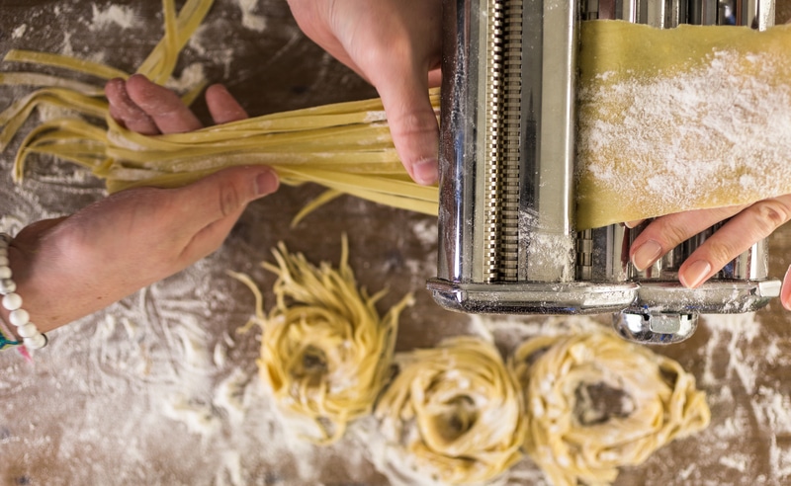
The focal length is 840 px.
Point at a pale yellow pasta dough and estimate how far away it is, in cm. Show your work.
Pixel: (324, 343)
Opposite edges: (301, 254), (342, 434)
Size in pixels = sqrt((342 - 301)^2 + (434 - 254)^2) = 185 px
Physical size: about 12.5 cm
Depth = focal length * physical size / size in pixels = 840 * 12.5 / 185 = 56.8 cm
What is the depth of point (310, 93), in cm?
56.1
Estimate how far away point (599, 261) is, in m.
0.414
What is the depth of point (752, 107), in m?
0.396
